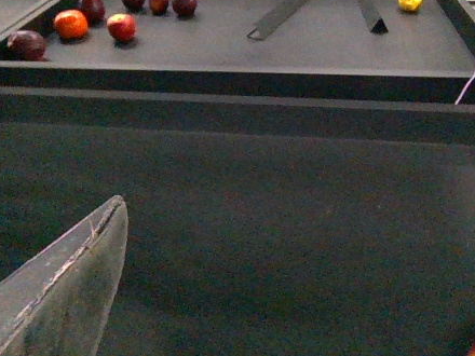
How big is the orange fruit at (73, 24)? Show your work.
Actual size ≈ 8.7 cm
Edges: (53, 24), (87, 24)
Apparent size = 87 − 53 = 34 px
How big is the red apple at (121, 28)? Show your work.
Actual size ≈ 7.6 cm
Edges: (121, 13), (121, 42)
Apparent size = 42 − 13 = 29 px
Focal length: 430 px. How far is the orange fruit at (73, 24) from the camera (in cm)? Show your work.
Depth = focal length × actual size / apparent size = 430 × 8.7 / 34 = 110.0 cm
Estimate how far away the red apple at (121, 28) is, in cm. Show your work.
Depth = focal length × actual size / apparent size = 430 × 7.6 / 29 = 112.7 cm
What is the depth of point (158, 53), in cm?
109.1
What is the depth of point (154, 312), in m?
0.50
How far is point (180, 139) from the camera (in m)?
0.79
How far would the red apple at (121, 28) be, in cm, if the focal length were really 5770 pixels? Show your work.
Depth = focal length × actual size / apparent size = 5770 × 7.6 / 29 = 1512.1 cm
